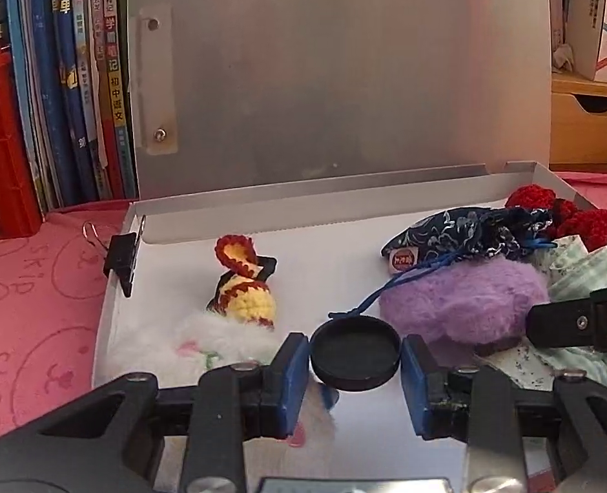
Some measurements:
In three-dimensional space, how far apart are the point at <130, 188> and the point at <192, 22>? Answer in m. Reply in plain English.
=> From the point at <130, 188> to the point at <192, 22> it is 0.136 m.
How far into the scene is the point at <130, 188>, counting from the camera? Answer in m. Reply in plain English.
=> Seen from the camera, the point at <130, 188> lies at a depth of 0.357 m.
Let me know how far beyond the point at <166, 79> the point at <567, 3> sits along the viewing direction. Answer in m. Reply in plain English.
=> The point at <567, 3> is more remote from the camera than the point at <166, 79> by 0.084 m.
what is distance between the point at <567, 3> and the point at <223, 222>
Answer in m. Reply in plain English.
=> A string stretched from the point at <567, 3> to the point at <223, 222> would measure 0.388 m.
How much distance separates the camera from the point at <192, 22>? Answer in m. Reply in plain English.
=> The depth of the point at <192, 22> is 0.290 m.
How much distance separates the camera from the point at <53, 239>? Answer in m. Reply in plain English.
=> The camera sees the point at <53, 239> at a depth of 0.322 m.
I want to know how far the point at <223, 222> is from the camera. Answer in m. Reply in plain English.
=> The point at <223, 222> is at a depth of 0.310 m.
